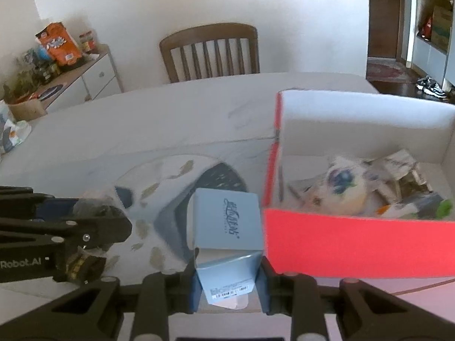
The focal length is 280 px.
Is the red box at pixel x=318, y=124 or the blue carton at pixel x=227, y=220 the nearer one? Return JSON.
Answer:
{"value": "blue carton"}
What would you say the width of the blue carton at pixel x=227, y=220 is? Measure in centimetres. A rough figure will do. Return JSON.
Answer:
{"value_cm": 3}
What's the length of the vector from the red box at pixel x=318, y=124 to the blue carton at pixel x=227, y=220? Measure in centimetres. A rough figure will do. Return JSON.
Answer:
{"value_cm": 31}
